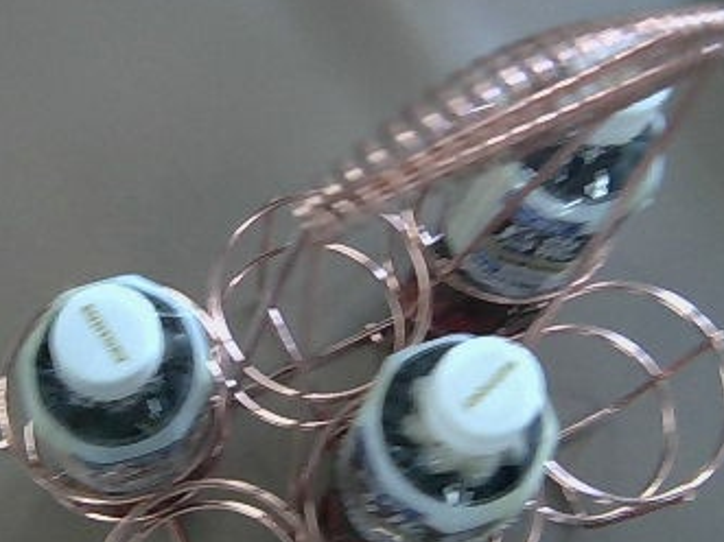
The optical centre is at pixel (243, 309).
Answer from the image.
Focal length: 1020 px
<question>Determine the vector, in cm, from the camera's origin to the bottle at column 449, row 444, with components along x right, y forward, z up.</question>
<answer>6.0, 29.6, -3.9</answer>
